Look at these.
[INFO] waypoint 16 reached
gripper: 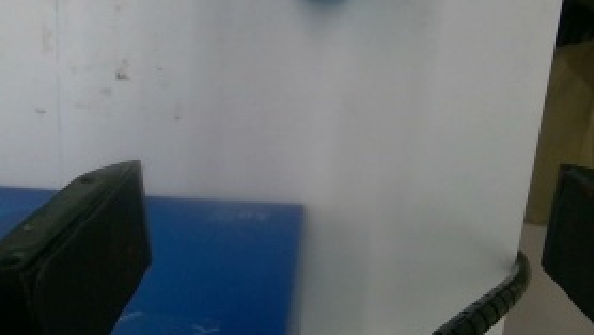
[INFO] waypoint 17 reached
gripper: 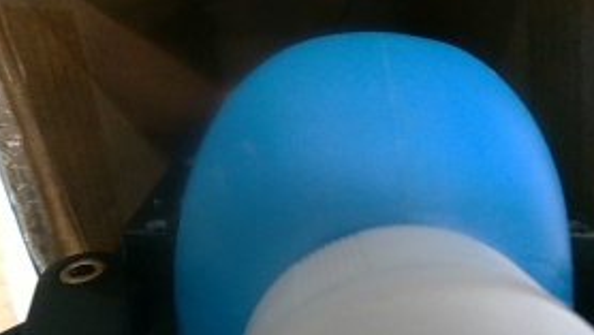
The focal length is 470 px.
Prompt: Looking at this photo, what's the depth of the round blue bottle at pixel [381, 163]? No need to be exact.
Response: 0.07 meters

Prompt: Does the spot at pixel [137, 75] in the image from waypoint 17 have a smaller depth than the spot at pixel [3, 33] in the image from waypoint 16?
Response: yes

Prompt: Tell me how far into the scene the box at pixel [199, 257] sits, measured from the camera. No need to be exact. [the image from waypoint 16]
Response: 0.21 meters

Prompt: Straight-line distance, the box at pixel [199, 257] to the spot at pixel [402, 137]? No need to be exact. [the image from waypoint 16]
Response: 0.14 meters

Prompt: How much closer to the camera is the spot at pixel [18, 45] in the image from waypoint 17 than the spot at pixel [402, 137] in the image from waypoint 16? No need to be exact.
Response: 0.20 meters

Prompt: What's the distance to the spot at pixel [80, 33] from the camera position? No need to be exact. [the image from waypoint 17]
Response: 0.10 meters

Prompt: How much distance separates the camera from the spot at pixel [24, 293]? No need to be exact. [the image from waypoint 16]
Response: 0.06 meters

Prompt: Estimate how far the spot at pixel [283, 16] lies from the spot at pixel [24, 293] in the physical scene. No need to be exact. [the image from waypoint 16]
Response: 0.23 meters

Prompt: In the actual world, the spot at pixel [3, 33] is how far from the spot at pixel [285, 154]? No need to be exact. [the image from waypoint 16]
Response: 0.18 meters

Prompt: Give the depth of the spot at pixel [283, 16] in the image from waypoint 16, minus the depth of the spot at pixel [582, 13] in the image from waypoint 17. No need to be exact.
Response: 0.19 meters

